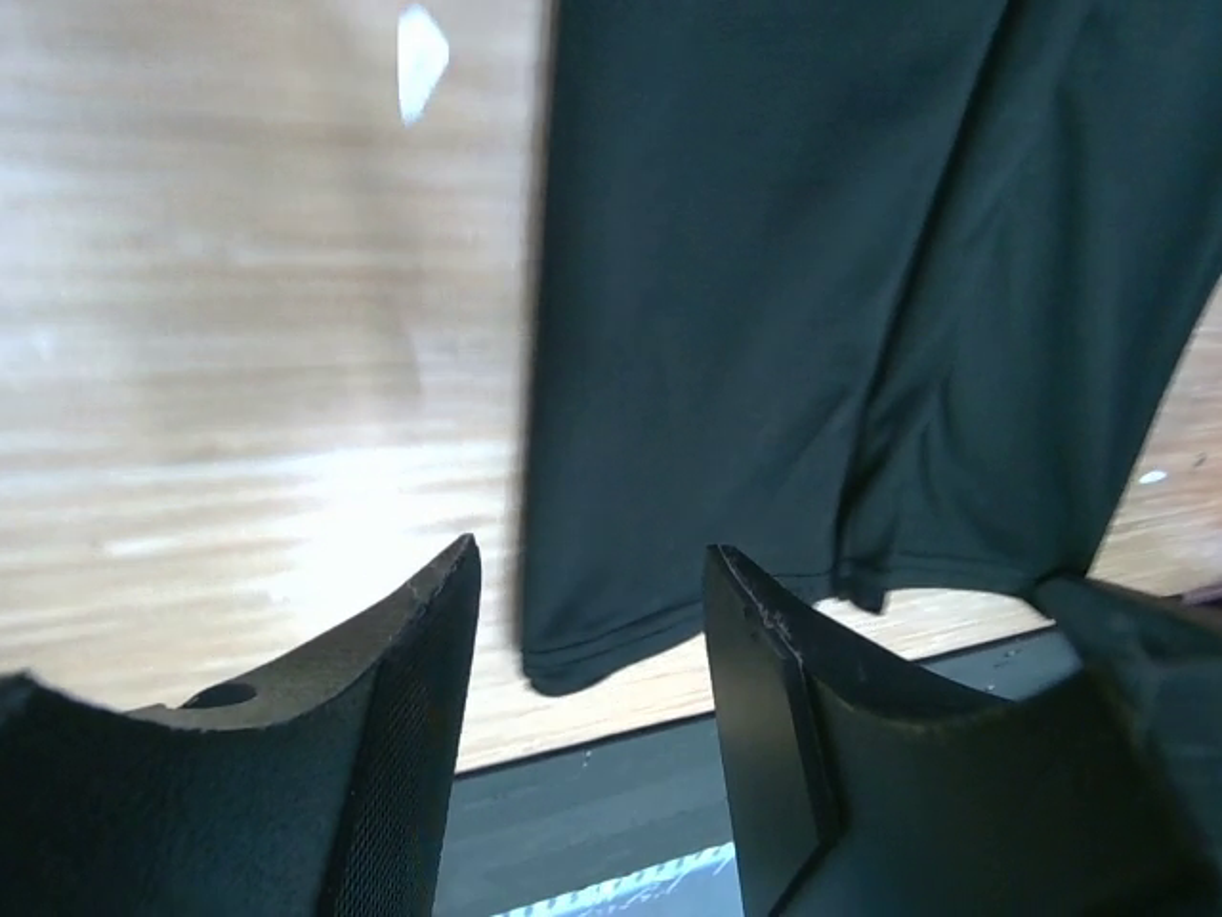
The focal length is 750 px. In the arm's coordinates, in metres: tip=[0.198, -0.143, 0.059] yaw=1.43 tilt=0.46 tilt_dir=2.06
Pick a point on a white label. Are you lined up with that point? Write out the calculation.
White label: at (422, 42)
Going straight down, the gripper lands at: (525, 433)
Gap right in the picture ≈ -0.014 m
Gap up in the picture ≈ 0.086 m
Picture right, in the arm's axes = (cos(yaw), sin(yaw)) = (cos(1.43), sin(1.43)) = (0.140, 0.990)
Picture up, in the arm's axes = (-sin(yaw), cos(yaw)) = (-0.990, 0.140)
Move = gap right · picture right + gap up · picture up = -0.014 · (0.140, 0.990) + 0.086 · (-0.990, 0.140) = (-0.087, -0.002) m
New position = tip + move = (0.198, -0.143) + (-0.087, -0.002) = (0.111, -0.145) m
Distance to move = √((-0.087)² + (-0.002)²) = 0.087 m
Lined up (within 0.02 m)? 0.087 ≥ 0.02, so no
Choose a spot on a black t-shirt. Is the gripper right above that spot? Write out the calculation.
Black t-shirt: at (881, 266)
Going straight down, the gripper lands at: (525, 433)
Gap right in the picture ≈ 0.099 m
Gap up in the picture ≈ 0.029 m
Picture right, in the arm's axes = (cos(yaw), sin(yaw)) = (cos(1.43), sin(1.43)) = (0.140, 0.990)
Picture up, in the arm's axes = (-sin(yaw), cos(yaw)) = (-0.990, 0.140)
Move = gap right · picture right + gap up · picture up = 0.099 · (0.140, 0.990) + 0.029 · (-0.990, 0.140) = (-0.015, 0.102) m
New position = tip + move = (0.198, -0.143) + (-0.015, 0.102) = (0.183, -0.041) m
Distance to move = √((-0.015)² + 0.102²) = 0.103 m
Lined up (within 0.02 m)? 0.103 ≥ 0.02, so no
